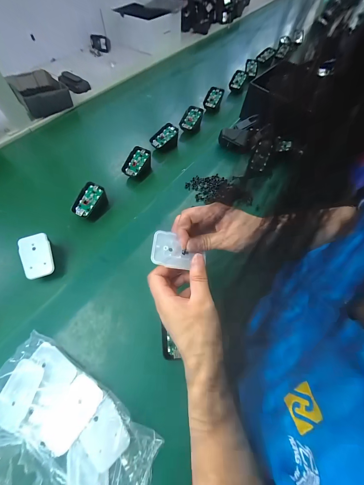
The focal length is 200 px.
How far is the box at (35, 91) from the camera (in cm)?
55.5
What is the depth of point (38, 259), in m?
0.319
